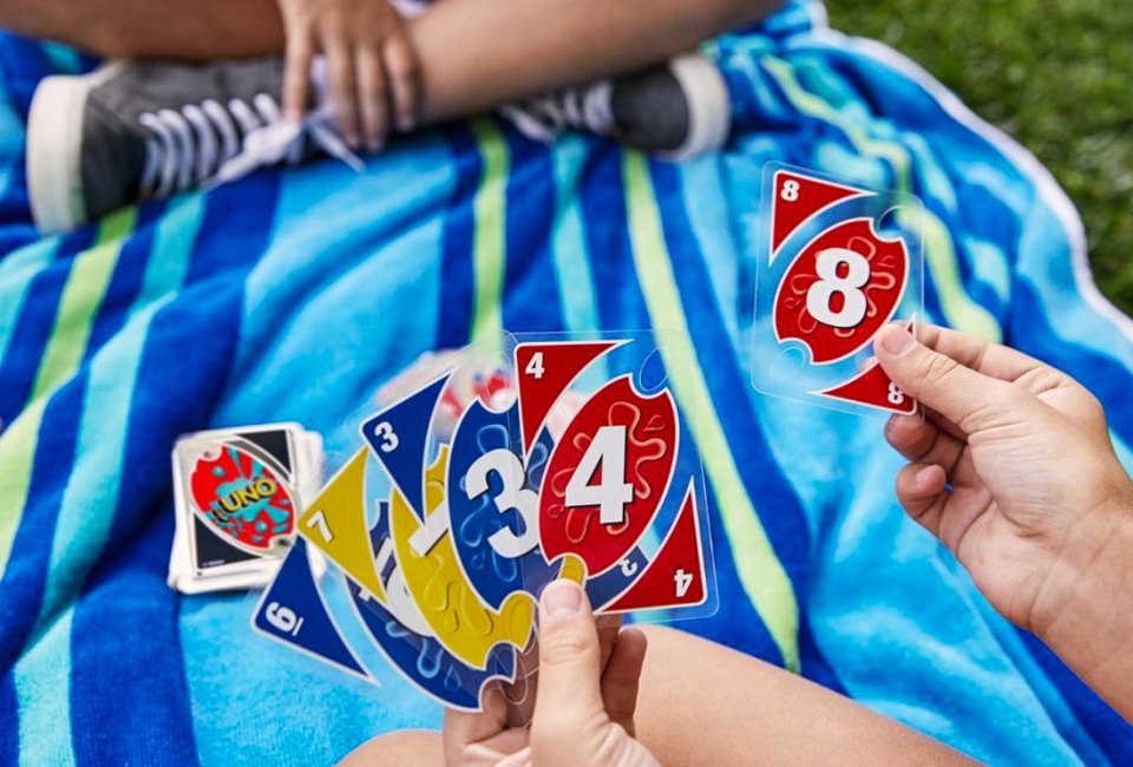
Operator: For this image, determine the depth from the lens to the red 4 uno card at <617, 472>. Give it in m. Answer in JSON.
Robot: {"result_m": 0.527}
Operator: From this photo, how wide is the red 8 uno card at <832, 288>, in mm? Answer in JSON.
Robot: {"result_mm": 56}
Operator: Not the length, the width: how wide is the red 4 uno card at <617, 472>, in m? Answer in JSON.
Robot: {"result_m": 0.052}
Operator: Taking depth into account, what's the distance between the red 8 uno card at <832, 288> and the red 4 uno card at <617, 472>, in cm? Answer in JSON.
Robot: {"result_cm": 10.7}
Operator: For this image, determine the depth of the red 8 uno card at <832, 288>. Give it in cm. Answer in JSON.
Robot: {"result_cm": 57.4}
